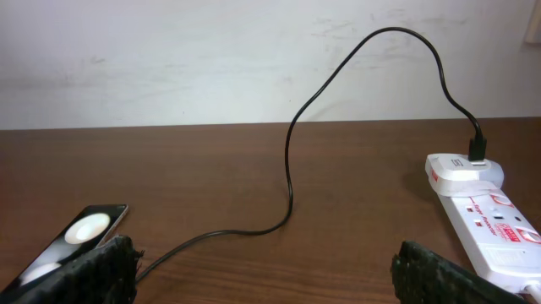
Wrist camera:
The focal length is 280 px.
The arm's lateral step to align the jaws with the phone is 25 centimetres left.
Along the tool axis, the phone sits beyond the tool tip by 21 centimetres.
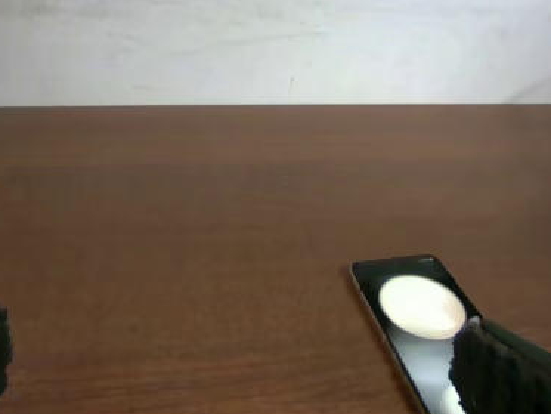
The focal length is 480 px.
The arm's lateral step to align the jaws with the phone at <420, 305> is 12 centimetres right.
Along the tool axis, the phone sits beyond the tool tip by 18 centimetres.
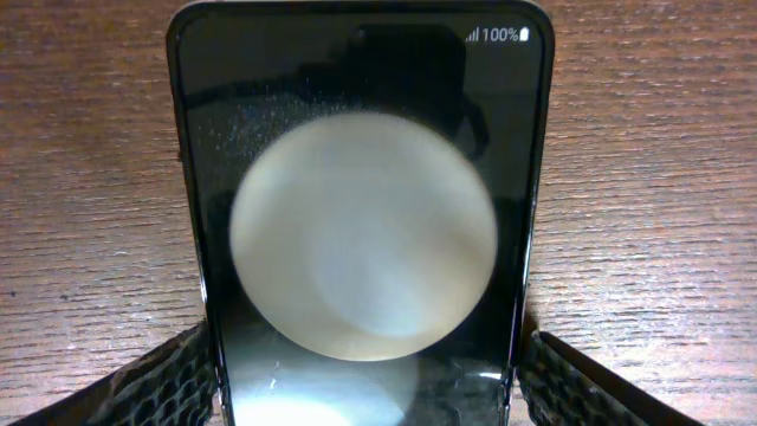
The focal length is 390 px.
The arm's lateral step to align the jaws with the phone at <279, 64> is 2 centimetres left.
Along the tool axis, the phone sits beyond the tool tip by 1 centimetre.
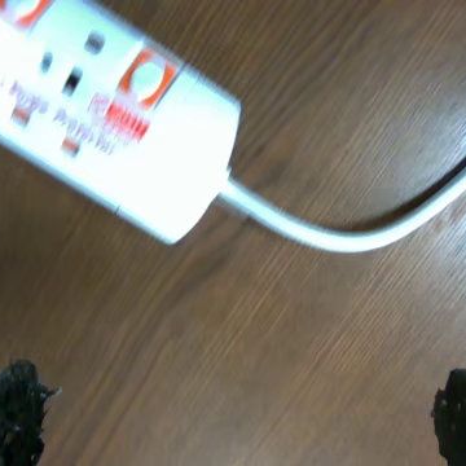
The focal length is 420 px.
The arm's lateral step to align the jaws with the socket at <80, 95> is 7 centimetres left.
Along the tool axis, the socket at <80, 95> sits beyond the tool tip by 11 centimetres.
